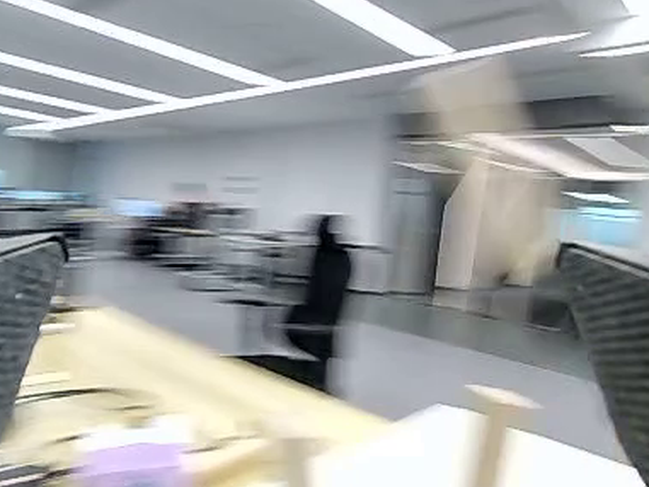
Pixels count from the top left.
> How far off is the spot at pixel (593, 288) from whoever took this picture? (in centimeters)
8.1 centimeters
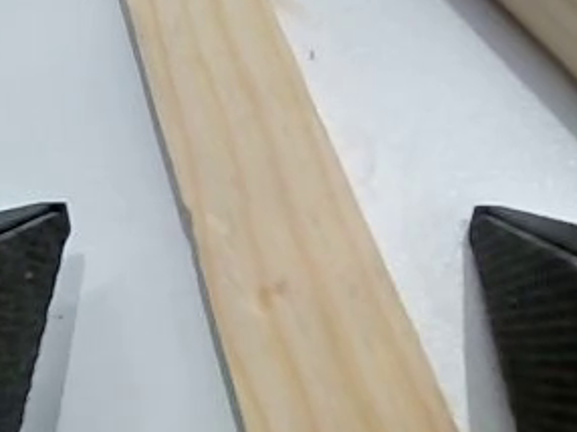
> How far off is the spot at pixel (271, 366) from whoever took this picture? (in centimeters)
8.8 centimeters
